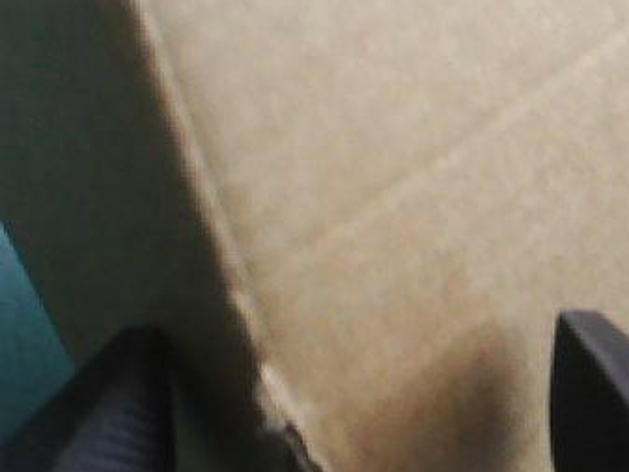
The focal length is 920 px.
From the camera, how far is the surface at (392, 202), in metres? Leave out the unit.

0.114

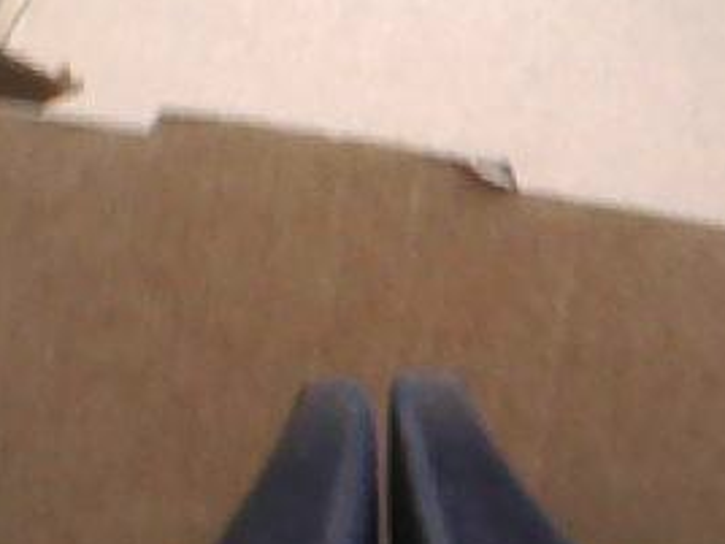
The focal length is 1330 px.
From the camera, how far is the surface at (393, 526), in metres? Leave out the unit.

0.107

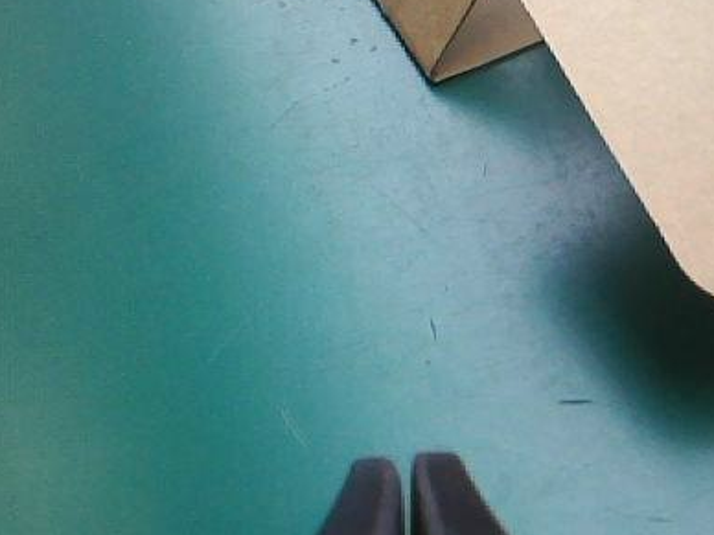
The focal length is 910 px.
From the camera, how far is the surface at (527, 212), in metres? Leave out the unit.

0.316

